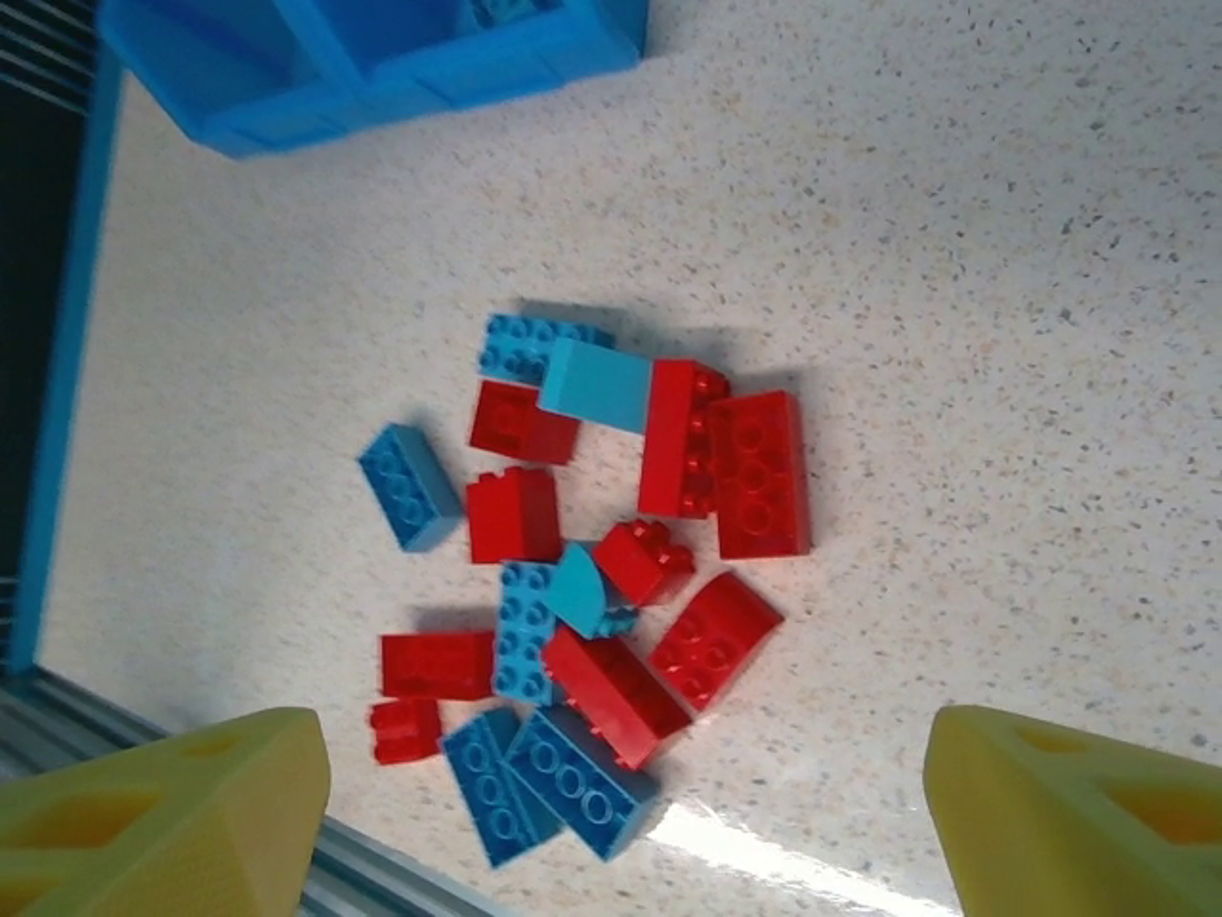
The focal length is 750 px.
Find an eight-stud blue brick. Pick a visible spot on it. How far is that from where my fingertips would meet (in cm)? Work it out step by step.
Where the fingertips would meet: pixel (624, 744), depth ≈ 9.3 cm
Eight-stud blue brick: pixel (524, 619), depth ≈ 34.3 cm
Forward = object depth - fingertip depth = 34.3 - 9.3 = 25.0 cm
Right of the fingertips ≈ -4.2 cm
Down from the fingertips ≈ 3.6 cm
Distance = √(forward² + right² + down²) = √(25.0² + (-4.2)² + 3.6²) = 25.6 cm
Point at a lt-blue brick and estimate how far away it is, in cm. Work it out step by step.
Location: (596, 383)
Edges: (547, 371), (647, 396)
Apparent span = √((647 - 547)² + (396 - 371)²) = 103 px
Physical span ≈ 4.4 cm
Depth = focal length × physical span / apparent span = 750 × 4.4 / 103 = 32.0 cm
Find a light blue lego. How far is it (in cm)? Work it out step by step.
Location: (604, 801)
Edges: (520, 730), (638, 827)
Apparent span = √((638 - 520)² + (827 - 730)²) = 153 px
Physical span ≈ 6.7 cm
Depth = focal length × physical span / apparent span = 750 × 6.7 / 153 = 32.8 cm
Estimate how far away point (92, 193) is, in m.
0.652
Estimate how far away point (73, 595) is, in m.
0.598
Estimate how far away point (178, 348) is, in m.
0.551
